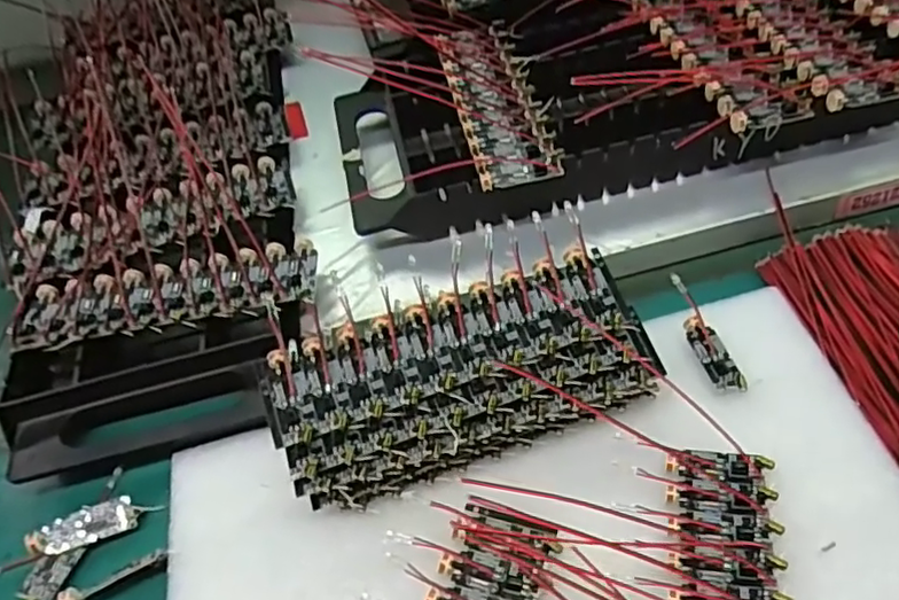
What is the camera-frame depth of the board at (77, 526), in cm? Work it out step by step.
Edge pixels: (25, 548), (143, 506)
Actual size across the line of sight ≈ 5.8 cm
Size in pixels = √((143 − 25)² + (548 − 506)²) = 125 px
Focal length ≈ 690 px
Depth = focal length × actual size / size in pixels = 690 × 5.8 / 125 = 32.0 cm
